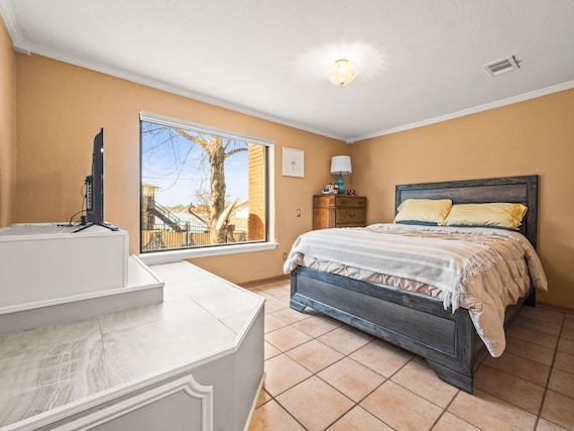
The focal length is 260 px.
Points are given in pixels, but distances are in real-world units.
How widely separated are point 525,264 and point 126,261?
3.17 meters

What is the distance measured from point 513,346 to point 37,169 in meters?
4.16

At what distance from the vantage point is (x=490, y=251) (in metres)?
1.75

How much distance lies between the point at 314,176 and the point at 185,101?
2.18m

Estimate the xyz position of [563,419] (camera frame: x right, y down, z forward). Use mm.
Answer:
(1424, 1048, 1262)

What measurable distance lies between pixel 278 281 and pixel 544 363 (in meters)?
2.88

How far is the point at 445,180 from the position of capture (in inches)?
139

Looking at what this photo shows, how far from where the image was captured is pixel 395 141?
162 inches

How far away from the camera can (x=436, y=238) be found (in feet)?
7.09

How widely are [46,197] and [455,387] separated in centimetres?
339

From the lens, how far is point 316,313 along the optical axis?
8.74ft

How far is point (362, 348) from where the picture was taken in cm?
199

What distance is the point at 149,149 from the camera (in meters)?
3.02

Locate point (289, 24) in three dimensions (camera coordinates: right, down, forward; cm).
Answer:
(2, -137, 186)

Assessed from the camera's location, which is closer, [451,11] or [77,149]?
[451,11]

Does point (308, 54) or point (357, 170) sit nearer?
point (308, 54)

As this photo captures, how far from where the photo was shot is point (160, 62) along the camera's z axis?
7.92ft

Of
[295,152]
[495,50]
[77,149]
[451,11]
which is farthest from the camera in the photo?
[295,152]

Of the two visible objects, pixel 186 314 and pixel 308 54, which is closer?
pixel 186 314

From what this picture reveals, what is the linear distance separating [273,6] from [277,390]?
2421 millimetres

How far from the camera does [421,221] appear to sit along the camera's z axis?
3.35 m

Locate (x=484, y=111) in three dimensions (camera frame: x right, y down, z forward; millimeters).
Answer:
(2510, -1315, 3155)

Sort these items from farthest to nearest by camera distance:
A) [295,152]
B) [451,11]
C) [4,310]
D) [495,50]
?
[295,152]
[495,50]
[451,11]
[4,310]
